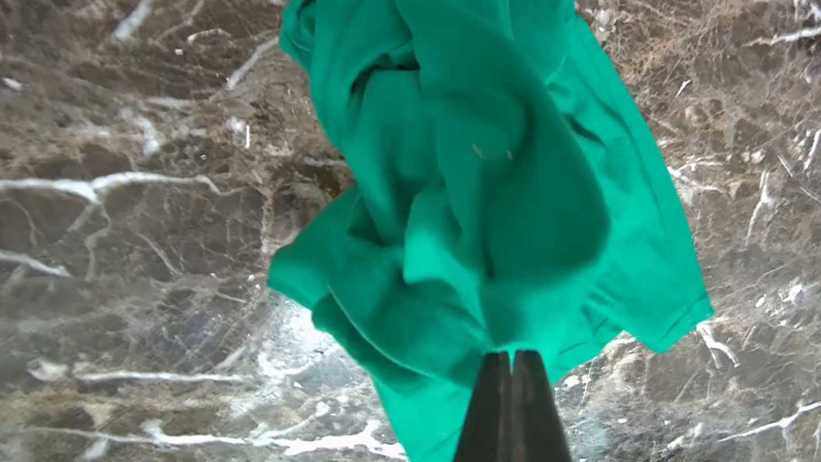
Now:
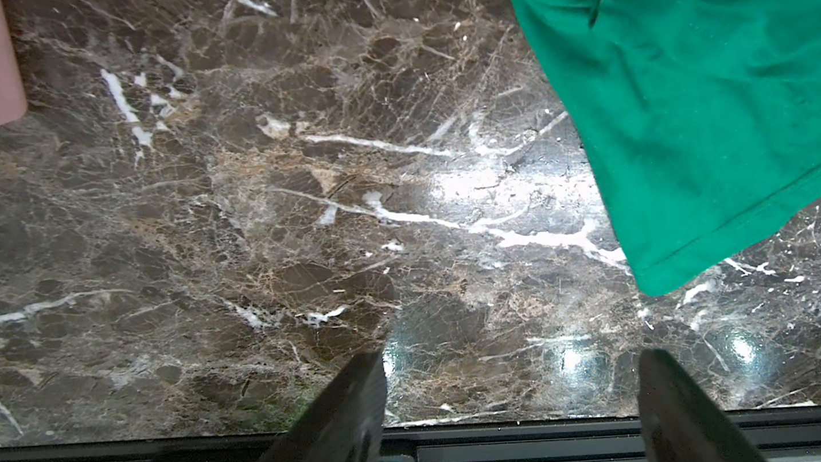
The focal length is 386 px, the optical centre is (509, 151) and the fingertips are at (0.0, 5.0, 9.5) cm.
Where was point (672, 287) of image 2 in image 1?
out of view
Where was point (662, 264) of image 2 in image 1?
[433, 454]
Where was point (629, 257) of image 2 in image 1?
[407, 450]
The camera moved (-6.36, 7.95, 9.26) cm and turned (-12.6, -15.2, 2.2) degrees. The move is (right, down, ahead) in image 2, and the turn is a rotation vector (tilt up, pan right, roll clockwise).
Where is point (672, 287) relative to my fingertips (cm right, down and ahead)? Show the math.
In image 1: out of view, so can't triangulate
Estimated depth ≈ 25.6 cm
Right of the camera ≈ 10.8 cm
Down from the camera ≈ 8.4 cm
Offset = (right, down, depth) − fingertips = (10.8, 8.4, 25.6) − (0.0, 5.0, 9.5) = (10.8, 3.4, 16.1) cm
Between the fingers? no
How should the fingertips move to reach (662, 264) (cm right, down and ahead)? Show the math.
In image 1: (433, 454)
Lens distortion: small
Corrected for the turn = (433, 454) rotated by (12.6, 15.2, -2.2) degrees = (548, 333)
Parallax in x = 548 − 662 = -114 px
Pixels from centre = 548 − 509 = 39 px
Depth = (focal length × move right − pixels from centre × move ahead) ÷ parallax = (386 × (-6.36) − 39 × 9.26) ÷ (-114) = (-2454.96 − 361.14) ÷ (-114) = -2816.1 ÷ (-114) = 24.7 cm
Right of the camera ≈ 9.8 cm
Down from the camera ≈ 6.7 cm
Offset = (right, down, depth) − fingertips = (9.8, 6.7, 24.7) − (0.0, 5.0, 9.5) = (9.8, 1.7, 15.2) cm
Between the fingers? no
